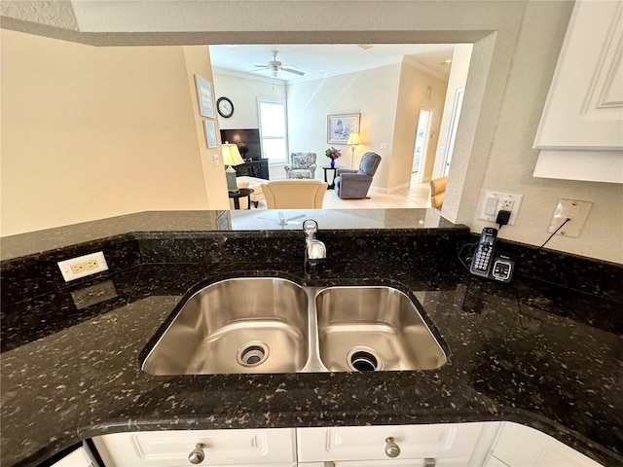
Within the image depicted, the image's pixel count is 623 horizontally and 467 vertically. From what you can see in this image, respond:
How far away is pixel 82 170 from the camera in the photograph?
1.93m

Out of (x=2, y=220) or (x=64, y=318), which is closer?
(x=64, y=318)

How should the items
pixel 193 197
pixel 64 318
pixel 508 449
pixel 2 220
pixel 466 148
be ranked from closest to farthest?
pixel 508 449, pixel 64 318, pixel 466 148, pixel 2 220, pixel 193 197

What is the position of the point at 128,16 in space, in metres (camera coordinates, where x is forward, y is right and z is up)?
(0.71, -0.53, 0.63)

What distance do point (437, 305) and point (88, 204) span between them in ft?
8.47

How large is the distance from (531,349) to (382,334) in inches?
16.9

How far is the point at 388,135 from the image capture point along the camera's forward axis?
5625 mm

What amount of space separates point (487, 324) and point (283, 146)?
774 centimetres

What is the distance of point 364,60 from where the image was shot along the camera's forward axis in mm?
5129

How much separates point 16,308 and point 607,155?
5.51ft

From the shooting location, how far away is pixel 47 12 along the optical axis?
0.67 m

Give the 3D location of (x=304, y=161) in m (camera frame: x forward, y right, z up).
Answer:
(6.90, -0.20, 2.01)

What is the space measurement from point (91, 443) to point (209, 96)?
9.83 ft

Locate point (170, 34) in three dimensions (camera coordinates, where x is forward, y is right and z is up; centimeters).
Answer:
(75, -43, 60)

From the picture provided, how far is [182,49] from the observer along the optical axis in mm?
2139

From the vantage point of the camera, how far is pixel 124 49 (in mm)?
1932

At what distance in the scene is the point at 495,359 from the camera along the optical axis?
571 mm

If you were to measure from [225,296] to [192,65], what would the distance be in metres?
2.42

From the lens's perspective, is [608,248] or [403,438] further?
[608,248]

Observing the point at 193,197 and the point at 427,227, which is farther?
the point at 193,197

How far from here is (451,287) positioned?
843 millimetres

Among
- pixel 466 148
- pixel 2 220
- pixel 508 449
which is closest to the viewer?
pixel 508 449

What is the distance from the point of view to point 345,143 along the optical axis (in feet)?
21.1
